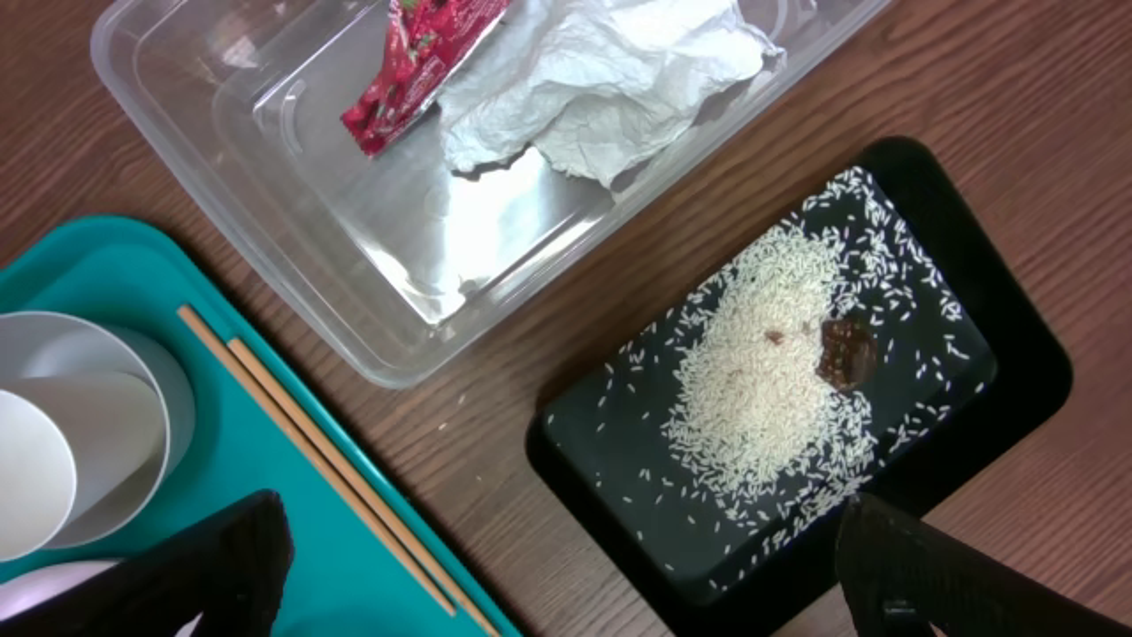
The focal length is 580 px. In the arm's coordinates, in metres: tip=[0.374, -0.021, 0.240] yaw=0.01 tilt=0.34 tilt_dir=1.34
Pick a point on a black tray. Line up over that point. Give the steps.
Black tray: at (1019, 363)
Where the gripper would land: (528, 333)
Error right in the picture ≈ 0.300 m
Error up in the picture ≈ -0.020 m
Picture right, in the arm's axes = (cos(yaw), sin(yaw)) = (cos(0.01), sin(0.01)) = (1.000, 0.010)
Picture up, in the arm's axes = (-sin(yaw), cos(yaw)) = (-0.010, 1.000)
Move = error right · picture right + error up · picture up = 0.300 · (1.000, 0.010) + (-0.020) · (-0.010, 1.000) = (0.300, -0.017) m
New position = tip + move = (0.374, -0.021) + (0.300, -0.017) = (0.674, -0.038) m
Distance to move = √(0.300² + (-0.017)²) = 0.300 m
Lined up before moving (within 0.02 m)? 0.300 ≥ 0.02, so no
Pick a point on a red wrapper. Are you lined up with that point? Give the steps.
Red wrapper: at (395, 103)
Where the gripper would land: (528, 333)
Error right in the picture ≈ -0.069 m
Error up in the picture ≈ 0.123 m
Picture right, in the arm's axes = (cos(yaw), sin(yaw)) = (cos(0.01), sin(0.01)) = (1.000, 0.010)
Picture up, in the arm's axes = (-sin(yaw), cos(yaw)) = (-0.010, 1.000)
Move = error right · picture right + error up · picture up = -0.069 · (1.000, 0.010) + 0.123 · (-0.010, 1.000) = (-0.070, 0.122) m
New position = tip + move = (0.374, -0.021) + (-0.070, 0.122) = (0.304, 0.101) m
Distance to move = √((-0.070)² + 0.122²) = 0.141 m
Lined up (within 0.02 m)? 0.141 ≥ 0.02, so no
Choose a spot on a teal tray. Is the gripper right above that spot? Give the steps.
Teal tray: at (108, 273)
Where the gripper would land: (528, 333)
Error right in the picture ≈ -0.236 m
Error up in the picture ≈ 0.035 m
Picture right, in the arm's axes = (cos(yaw), sin(yaw)) = (cos(0.01), sin(0.01)) = (1.000, 0.010)
Picture up, in the arm's axes = (-sin(yaw), cos(yaw)) = (-0.010, 1.000)
Move = error right · picture right + error up · picture up = -0.236 · (1.000, 0.010) + 0.035 · (-0.010, 1.000) = (-0.236, 0.033) m
New position = tip + move = (0.374, -0.021) + (-0.236, 0.033) = (0.138, 0.012) m
Distance to move = √((-0.236)² + 0.033²) = 0.238 m
Lined up (within 0.02 m)? 0.238 ≥ 0.02, so no
